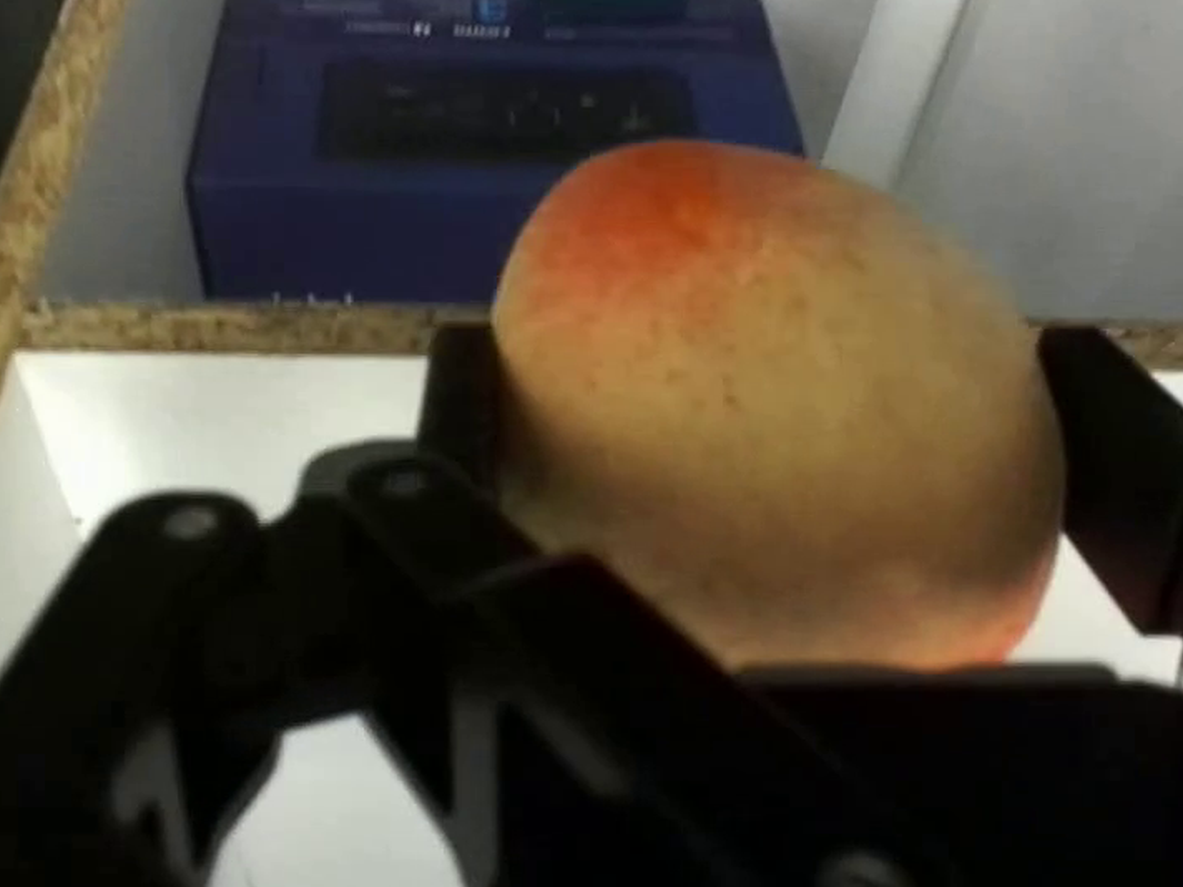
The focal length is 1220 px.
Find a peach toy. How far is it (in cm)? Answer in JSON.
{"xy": [768, 326], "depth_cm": 13.8}
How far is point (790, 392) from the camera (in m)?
0.135
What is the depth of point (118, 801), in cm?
8.0
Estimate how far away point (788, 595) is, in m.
0.132
